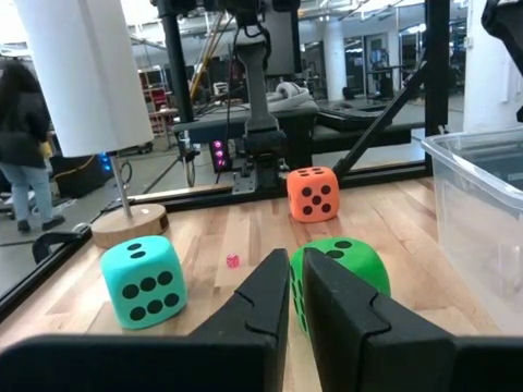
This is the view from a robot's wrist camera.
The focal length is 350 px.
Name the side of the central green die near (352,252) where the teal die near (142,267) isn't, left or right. right
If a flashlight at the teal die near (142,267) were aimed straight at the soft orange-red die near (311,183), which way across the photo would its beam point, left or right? right
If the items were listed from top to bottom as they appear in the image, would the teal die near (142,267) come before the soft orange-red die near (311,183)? no
